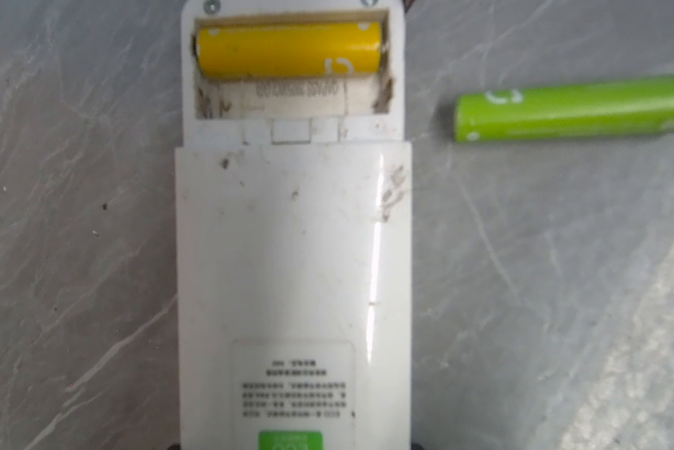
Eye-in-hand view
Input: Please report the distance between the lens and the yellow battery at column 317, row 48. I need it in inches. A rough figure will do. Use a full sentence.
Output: Relative to the camera, the yellow battery at column 317, row 48 sits at a depth of 3 in.
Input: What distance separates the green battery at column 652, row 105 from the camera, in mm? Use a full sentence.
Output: The z-distance from the camera to the green battery at column 652, row 105 is 71 mm.
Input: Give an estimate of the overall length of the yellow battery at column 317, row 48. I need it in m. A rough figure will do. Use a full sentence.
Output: The span of the yellow battery at column 317, row 48 along its longest direction is 0.04 m.
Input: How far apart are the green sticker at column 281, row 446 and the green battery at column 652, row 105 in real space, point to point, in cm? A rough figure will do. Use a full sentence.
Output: The vector from the green sticker at column 281, row 446 to the green battery at column 652, row 105 has a length of 10 cm.
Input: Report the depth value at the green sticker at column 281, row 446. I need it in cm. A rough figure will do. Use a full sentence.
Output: The green sticker at column 281, row 446 lies at roughly 9 cm from the camera.
